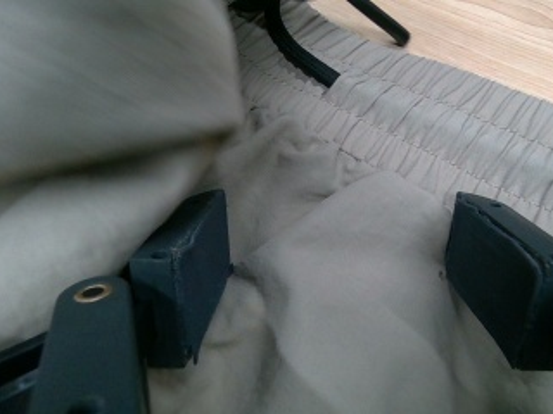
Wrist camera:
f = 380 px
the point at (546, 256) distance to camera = 2.5 inches.
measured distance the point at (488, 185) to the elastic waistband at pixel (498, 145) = 0.5 inches.
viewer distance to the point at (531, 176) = 4.1 inches.
